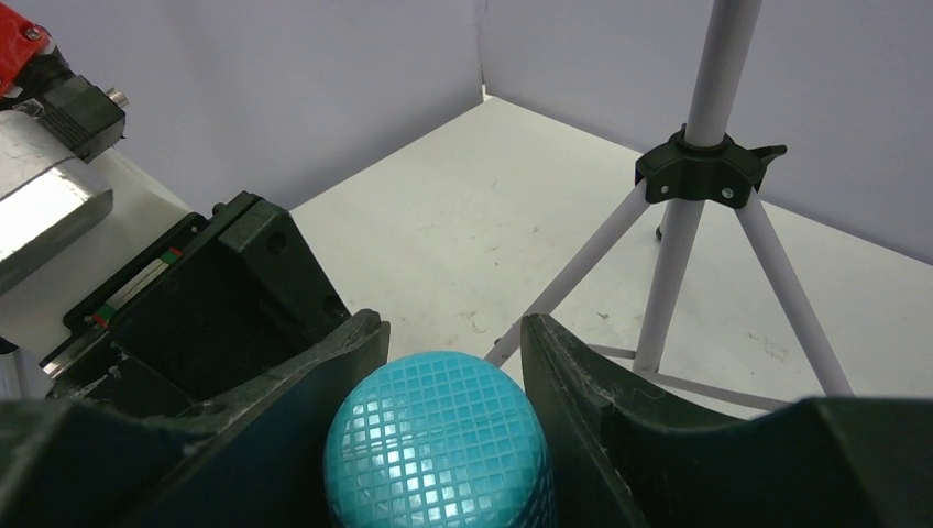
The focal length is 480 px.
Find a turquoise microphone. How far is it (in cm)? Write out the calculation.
Pixel: (438, 440)
Edge pixels: (327, 439), (545, 439)
Span in the image = 545 - 327 = 218 px
Real span ≈ 3.7 cm
Depth = focal length × real span / span in the image = 480 × 3.7 / 218 = 8.1 cm
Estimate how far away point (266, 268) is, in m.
0.156
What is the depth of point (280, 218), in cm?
15.8
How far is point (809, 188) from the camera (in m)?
0.551
